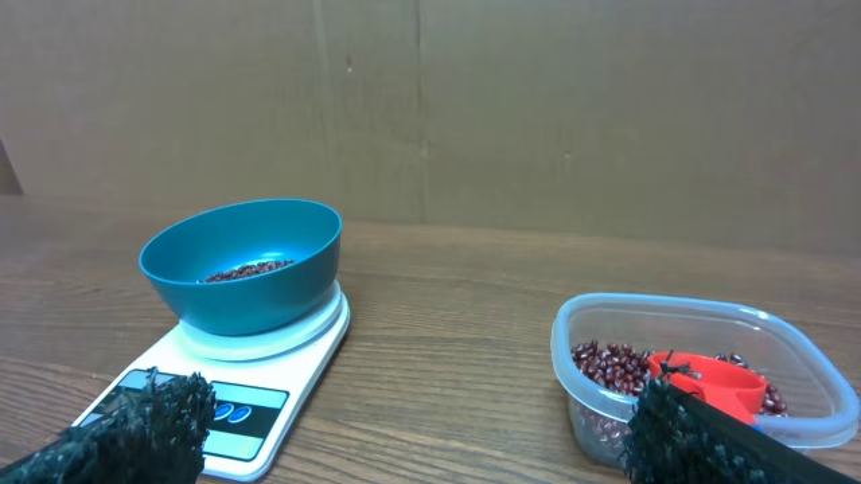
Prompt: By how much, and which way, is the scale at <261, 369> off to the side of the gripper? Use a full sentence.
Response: The horizontal offset in the image from the tool tip to the scale at <261, 369> is 0.131 m to the left.

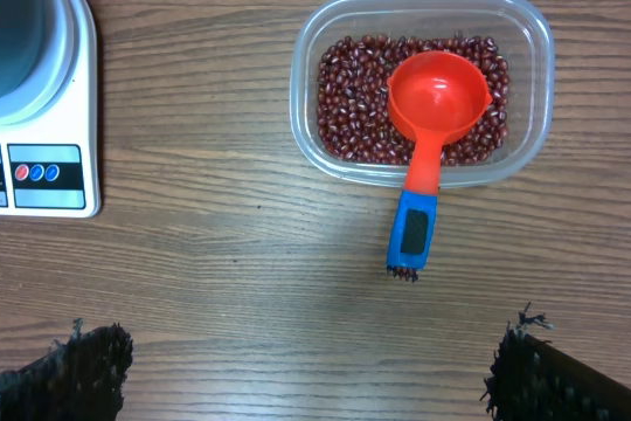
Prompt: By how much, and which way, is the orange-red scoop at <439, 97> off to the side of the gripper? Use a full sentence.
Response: The horizontal offset in the image from the tool tip to the orange-red scoop at <439, 97> is 0.087 m to the right.

